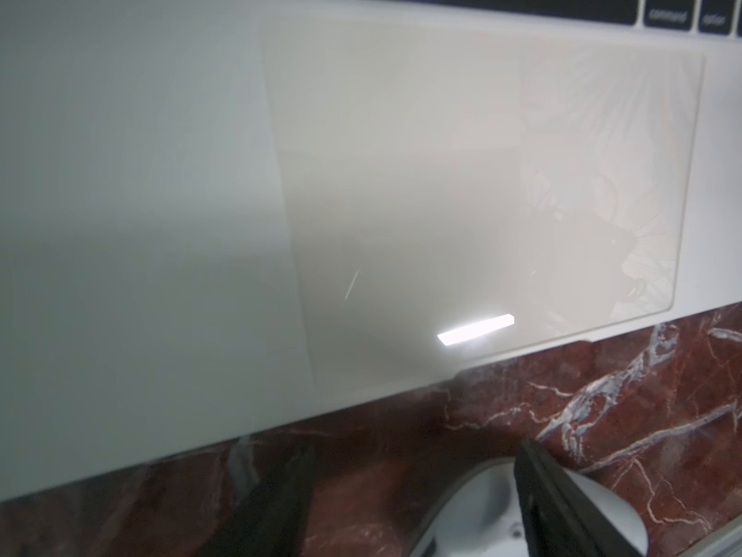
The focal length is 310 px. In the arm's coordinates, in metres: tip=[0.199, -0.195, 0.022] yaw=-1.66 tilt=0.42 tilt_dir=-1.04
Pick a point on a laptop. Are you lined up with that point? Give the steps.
Laptop: at (298, 207)
Where the gripper would land: (402, 426)
Error right in the picture ~ -0.027 m
Error up in the picture ~ 0.069 m
Picture right, in the arm's axes = (cos(yaw), sin(yaw)) = (cos(-1.66), sin(-1.66)) = (-0.089, -0.996)
Picture up, in the arm's axes = (-sin(yaw), cos(yaw)) = (0.996, -0.089)
Move = error right * picture right + error up * picture up = -0.027 * (-0.089, -0.996) + 0.069 * (0.996, -0.089) = (0.071, 0.021) m
Target = tip + move = (0.199, -0.195) + (0.071, 0.021) = (0.270, -0.174) m
Distance to move = sqrt(0.071**2 + 0.021**2) = 0.074 m
Lined up (within 0.02 m)? 0.074 >= 0.02, so no
